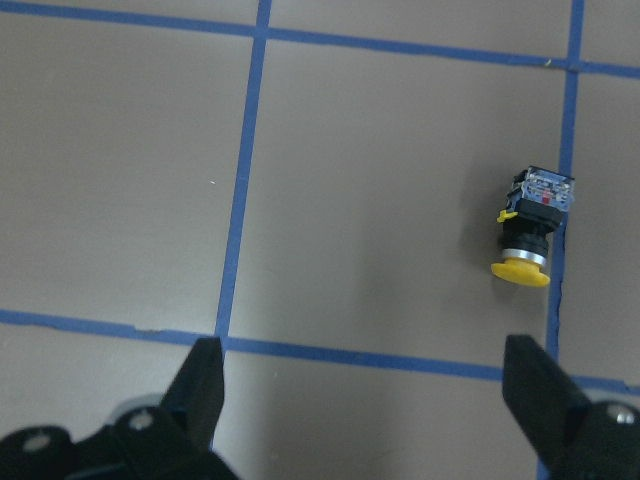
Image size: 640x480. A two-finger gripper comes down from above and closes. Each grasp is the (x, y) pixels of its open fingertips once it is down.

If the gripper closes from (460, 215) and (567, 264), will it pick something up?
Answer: Yes

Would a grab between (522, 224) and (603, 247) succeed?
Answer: No

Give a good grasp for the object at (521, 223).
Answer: [[479, 213], [559, 239]]

